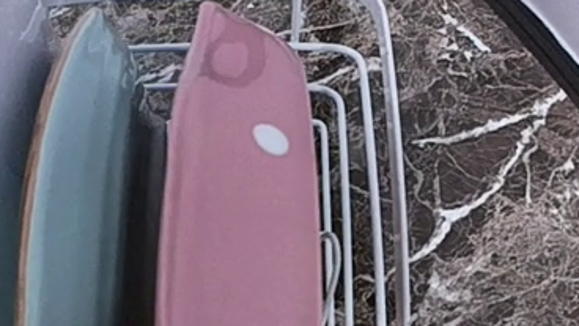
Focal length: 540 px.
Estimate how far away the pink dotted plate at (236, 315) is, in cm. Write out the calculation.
Real span ≈ 2.6 cm
Edges: (156, 300), (321, 300)
Span in pixels = 321 - 156 = 165 px
Distance = focal length · real span / span in pixels = 540 · 2.6 / 165 = 8.5 cm
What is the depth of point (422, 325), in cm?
26.9
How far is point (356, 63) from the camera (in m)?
0.314
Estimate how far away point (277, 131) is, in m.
0.097
